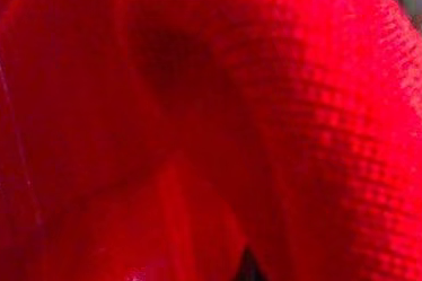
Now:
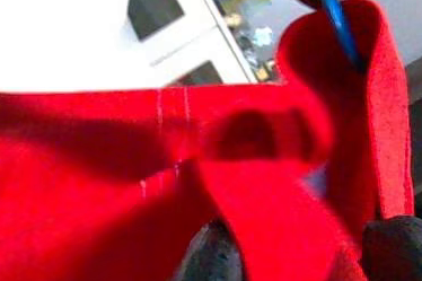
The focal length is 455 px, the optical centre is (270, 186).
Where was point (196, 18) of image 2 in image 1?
out of view
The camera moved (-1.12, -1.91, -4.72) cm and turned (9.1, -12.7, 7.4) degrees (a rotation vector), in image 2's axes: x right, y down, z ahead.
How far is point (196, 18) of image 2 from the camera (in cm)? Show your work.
In image 1: out of view, so can't triangulate
Depth by eye ~ 108.4 cm
